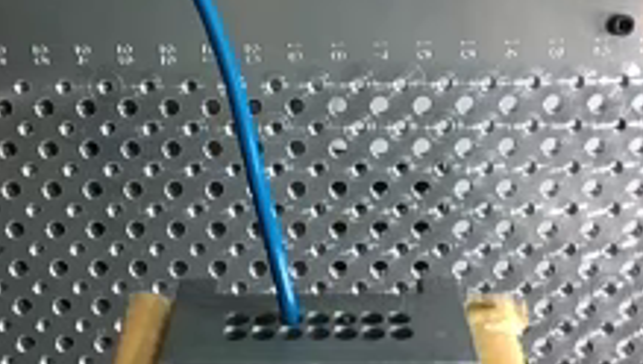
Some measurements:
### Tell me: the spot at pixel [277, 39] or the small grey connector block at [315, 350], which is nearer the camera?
the small grey connector block at [315, 350]

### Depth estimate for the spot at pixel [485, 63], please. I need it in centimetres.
40.9 cm

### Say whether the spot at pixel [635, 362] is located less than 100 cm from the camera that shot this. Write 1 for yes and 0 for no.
1

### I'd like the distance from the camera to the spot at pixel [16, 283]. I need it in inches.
17.3 in

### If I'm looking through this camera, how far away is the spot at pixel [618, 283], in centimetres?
43.0 cm

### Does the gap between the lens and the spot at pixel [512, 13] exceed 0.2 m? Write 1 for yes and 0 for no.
1

